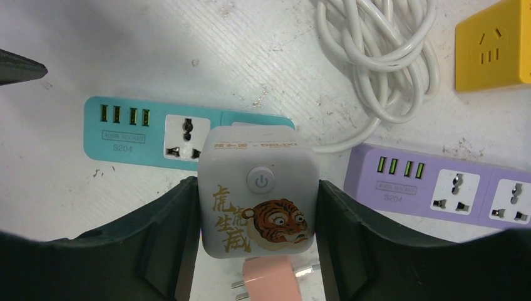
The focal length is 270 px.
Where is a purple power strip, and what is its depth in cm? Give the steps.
Pixel: (397, 192)
Opposite edges: (435, 218), (445, 157)
Span in the image = sqrt((445 - 435)**2 + (218 - 157)**2) = 62 px
Real span ~ 5.0 cm
Distance = focal length * real span / span in the image = 270 * 5.0 / 62 = 21.8 cm
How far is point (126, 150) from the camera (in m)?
0.205
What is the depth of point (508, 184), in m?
0.214
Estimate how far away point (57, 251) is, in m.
0.043
